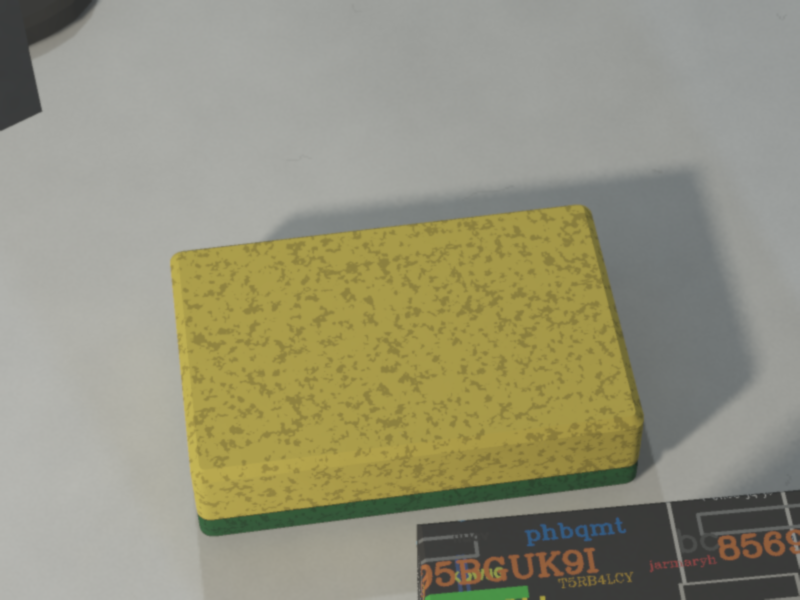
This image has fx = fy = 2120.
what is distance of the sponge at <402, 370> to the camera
0.453 m
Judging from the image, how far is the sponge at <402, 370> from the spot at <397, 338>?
0.009 m
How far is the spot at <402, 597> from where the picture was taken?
0.447 m
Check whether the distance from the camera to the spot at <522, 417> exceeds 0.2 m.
yes
